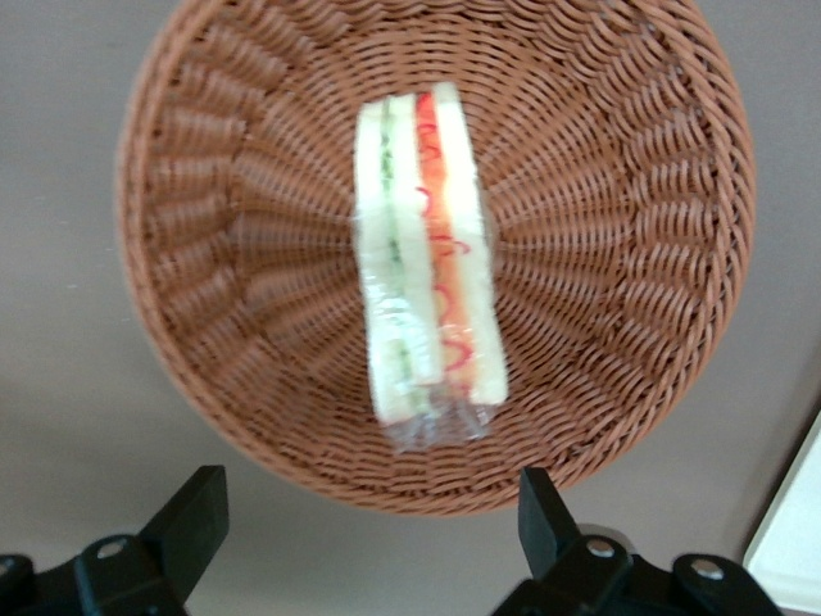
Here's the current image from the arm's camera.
Which gripper-frame move puts the fingers right at the basket at x=617, y=257 in inches?
right 4.8 inches, up 2.6 inches, forward 4.6 inches
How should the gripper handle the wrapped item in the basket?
It should grasp the item gently by its sides, using light force so as not to crush it.
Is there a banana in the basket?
No, there is no banana.
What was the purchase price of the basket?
The purchase price of the basket cannot be determined from the photo.
